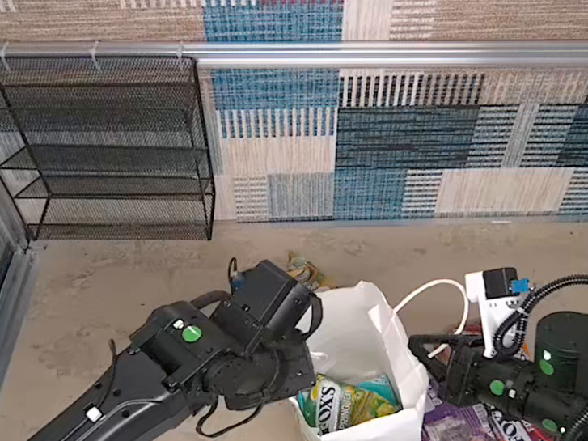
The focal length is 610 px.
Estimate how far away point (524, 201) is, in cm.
126.7
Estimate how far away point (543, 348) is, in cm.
55.1
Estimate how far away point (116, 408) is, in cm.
45.8
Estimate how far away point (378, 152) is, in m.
1.167
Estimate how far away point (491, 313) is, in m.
0.647
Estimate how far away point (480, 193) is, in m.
1.254
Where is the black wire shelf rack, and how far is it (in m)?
(103, 146), 1.135 m
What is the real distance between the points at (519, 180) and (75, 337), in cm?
89.7
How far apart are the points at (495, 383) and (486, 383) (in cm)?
1.0
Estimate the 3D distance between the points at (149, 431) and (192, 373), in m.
0.058
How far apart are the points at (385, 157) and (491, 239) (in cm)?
27.3
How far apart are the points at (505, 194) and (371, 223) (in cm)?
27.7
